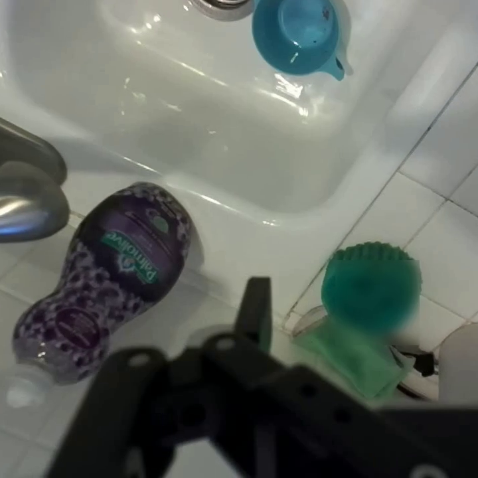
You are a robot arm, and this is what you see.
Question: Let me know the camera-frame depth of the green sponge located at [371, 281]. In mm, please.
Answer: 470 mm

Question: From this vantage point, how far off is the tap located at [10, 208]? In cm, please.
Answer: 31.4 cm

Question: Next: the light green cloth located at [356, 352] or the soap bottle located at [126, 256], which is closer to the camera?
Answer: the soap bottle

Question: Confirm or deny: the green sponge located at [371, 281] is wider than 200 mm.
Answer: no

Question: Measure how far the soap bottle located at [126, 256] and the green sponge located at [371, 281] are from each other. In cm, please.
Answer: 22.7 cm

